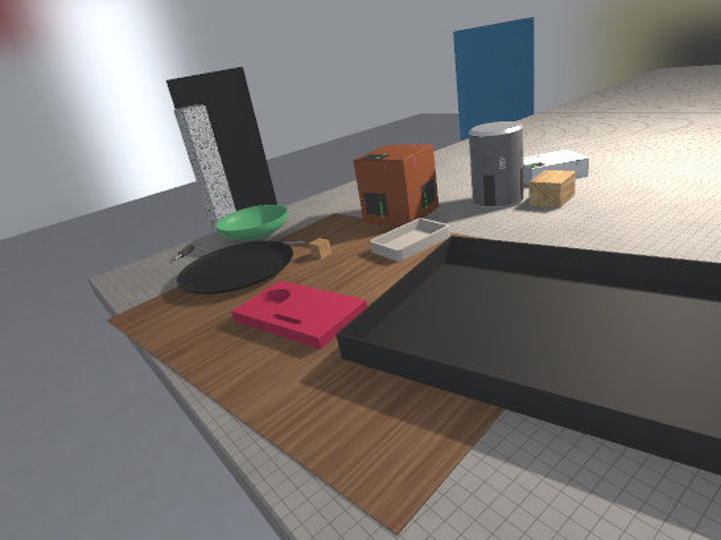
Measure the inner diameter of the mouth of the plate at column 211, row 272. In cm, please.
15

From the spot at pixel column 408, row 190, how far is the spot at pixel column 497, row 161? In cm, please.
13

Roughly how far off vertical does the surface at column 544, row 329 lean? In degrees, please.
90

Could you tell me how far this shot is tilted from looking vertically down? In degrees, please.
65

